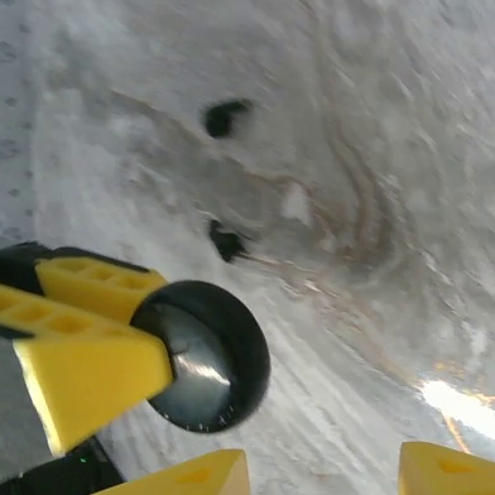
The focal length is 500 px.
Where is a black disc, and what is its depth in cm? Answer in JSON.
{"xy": [212, 337], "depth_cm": 13.9}
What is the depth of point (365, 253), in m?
0.195
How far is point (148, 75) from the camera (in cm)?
33.0
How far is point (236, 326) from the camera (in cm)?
14.1
